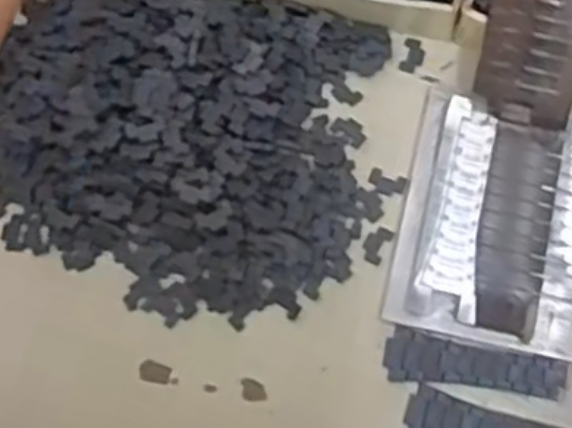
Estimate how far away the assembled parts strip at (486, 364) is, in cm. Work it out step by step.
Edge pixels: (383, 352), (567, 374)
True size ≈ 8.8 cm
Size in pixels = √((567 - 383)² + (374 - 352)²) = 185 px
Focal length ≈ 940 px
Distance from the camera = focal length × true size / size in pixels = 940 × 8.8 / 185 = 44.7 cm
